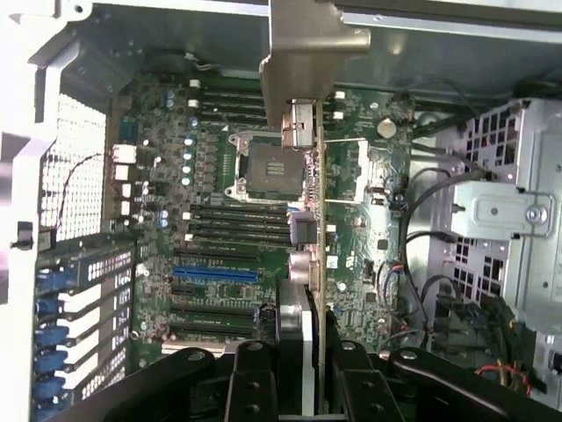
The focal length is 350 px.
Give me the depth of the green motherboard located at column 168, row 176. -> Approx. 14.4 inches
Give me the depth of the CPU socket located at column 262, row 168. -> Approx. 14.3 inches
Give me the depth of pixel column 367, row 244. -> Approx. 14.6 inches
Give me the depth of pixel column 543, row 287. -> Approx. 11.6 inches
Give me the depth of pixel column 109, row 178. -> Approx. 13.2 inches
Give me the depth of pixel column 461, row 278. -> Approx. 14.3 inches
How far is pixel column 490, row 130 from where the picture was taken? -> Approx. 13.1 inches
